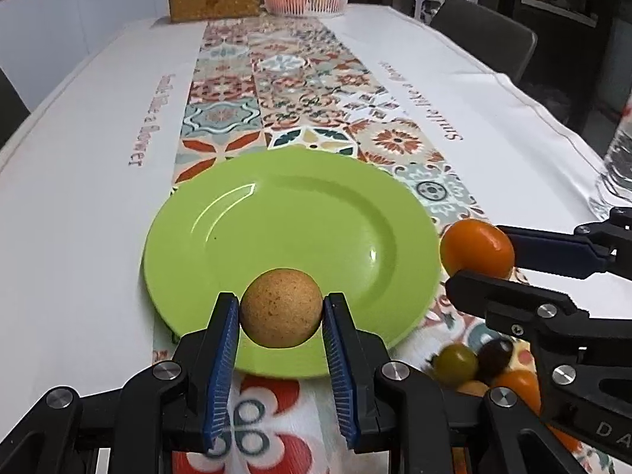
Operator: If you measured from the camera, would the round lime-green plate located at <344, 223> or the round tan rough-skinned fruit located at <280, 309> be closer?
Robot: Pretty sure it's the round tan rough-skinned fruit.
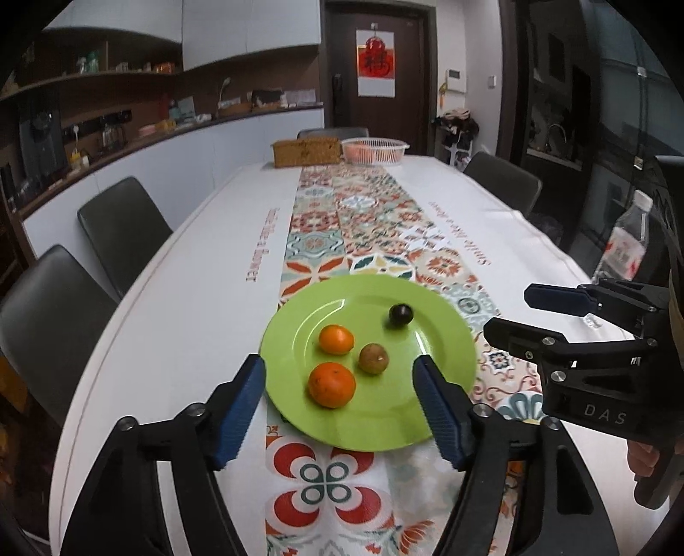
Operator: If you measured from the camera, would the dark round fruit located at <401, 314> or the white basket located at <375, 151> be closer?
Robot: Pretty sure it's the dark round fruit.
